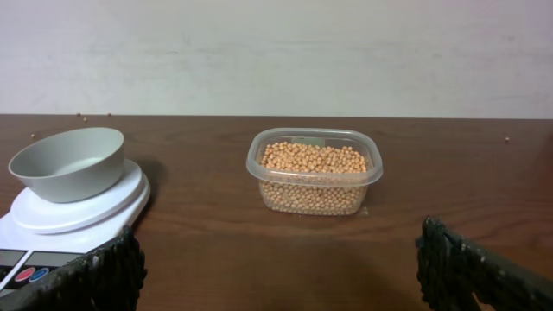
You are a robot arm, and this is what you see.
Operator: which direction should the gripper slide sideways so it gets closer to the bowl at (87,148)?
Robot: Left
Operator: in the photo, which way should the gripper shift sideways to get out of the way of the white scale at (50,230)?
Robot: Right
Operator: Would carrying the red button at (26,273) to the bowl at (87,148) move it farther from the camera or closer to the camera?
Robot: Farther
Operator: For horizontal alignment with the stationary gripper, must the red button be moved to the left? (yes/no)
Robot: No
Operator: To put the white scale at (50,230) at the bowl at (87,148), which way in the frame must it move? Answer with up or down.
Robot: Up
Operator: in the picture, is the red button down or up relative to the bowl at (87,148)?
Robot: Down
